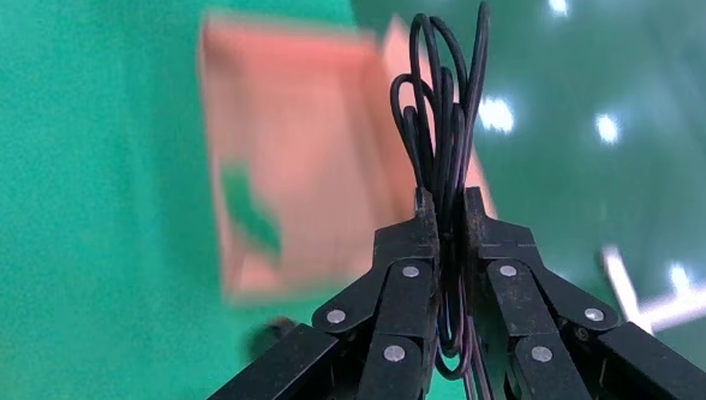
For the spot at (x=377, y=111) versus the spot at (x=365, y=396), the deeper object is the spot at (x=377, y=111).
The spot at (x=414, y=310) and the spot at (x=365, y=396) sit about 24 mm from each other.
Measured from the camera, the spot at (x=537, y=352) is 83 mm away.
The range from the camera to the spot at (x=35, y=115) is 390 mm.
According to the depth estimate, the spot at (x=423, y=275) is 111 mm from the camera.
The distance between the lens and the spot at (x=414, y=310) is 99 mm.
